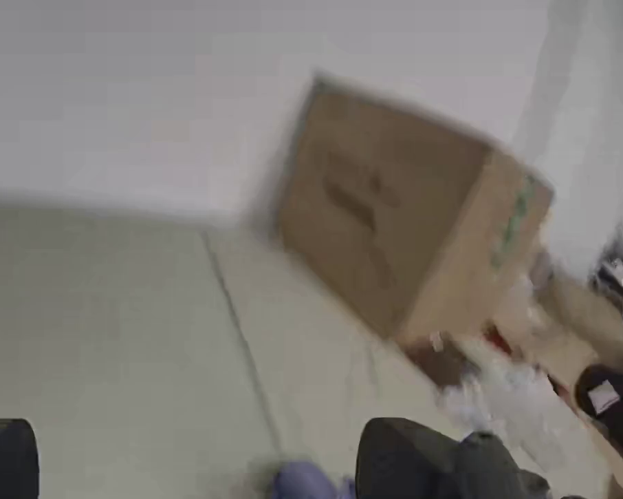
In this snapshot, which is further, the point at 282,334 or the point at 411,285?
the point at 411,285

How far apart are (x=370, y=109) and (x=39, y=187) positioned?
875mm

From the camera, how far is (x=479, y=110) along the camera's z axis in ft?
5.284

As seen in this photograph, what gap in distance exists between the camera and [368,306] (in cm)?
96.3

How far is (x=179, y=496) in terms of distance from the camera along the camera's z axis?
1.202 feet

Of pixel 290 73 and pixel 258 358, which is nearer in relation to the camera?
pixel 258 358

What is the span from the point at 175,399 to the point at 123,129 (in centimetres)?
69.6

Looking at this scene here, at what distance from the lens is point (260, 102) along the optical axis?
1068 millimetres

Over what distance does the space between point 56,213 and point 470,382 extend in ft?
3.511

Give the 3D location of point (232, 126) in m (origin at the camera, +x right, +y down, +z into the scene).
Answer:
(-0.210, -0.349, 1.054)

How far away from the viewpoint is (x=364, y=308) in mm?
972

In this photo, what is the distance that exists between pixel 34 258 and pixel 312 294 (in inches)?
25.89

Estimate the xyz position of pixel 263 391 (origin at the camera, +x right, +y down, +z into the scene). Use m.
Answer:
(-0.068, 0.224, 0.593)

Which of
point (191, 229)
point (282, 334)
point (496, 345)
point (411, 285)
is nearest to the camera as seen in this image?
point (282, 334)

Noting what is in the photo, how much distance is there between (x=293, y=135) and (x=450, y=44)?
77.3cm

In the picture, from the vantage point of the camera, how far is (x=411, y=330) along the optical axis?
2.976 feet

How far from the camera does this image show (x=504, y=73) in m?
1.602

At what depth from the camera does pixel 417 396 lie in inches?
30.15

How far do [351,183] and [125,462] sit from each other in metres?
0.845

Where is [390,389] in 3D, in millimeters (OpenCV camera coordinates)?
(167, 272, 749)

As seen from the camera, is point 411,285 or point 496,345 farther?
point 496,345

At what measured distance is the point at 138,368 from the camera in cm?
51.5

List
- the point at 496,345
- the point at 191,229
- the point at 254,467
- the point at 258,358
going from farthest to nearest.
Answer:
1. the point at 496,345
2. the point at 191,229
3. the point at 258,358
4. the point at 254,467
